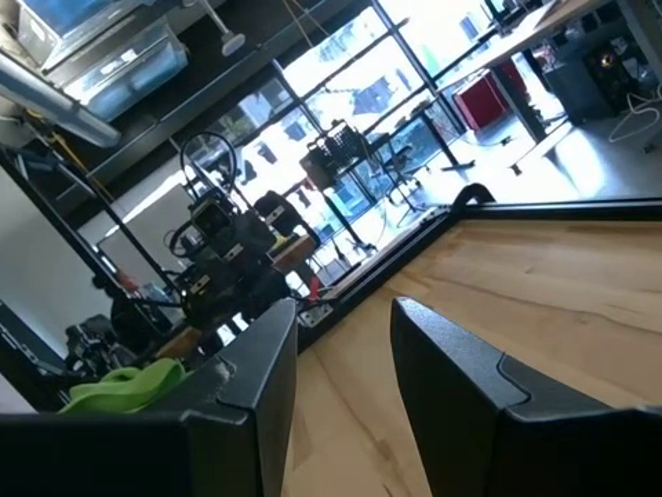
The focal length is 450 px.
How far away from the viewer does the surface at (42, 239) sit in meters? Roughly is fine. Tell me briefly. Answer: Approximately 3.8 metres.
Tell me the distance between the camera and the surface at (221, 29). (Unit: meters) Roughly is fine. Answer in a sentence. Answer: That's 4.2 metres.
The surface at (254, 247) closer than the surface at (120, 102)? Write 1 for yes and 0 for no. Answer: 1
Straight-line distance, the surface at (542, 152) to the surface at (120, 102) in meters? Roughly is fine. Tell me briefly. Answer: Estimated: 3.6 metres.
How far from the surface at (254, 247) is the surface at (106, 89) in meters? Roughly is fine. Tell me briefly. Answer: Approximately 3.9 metres.
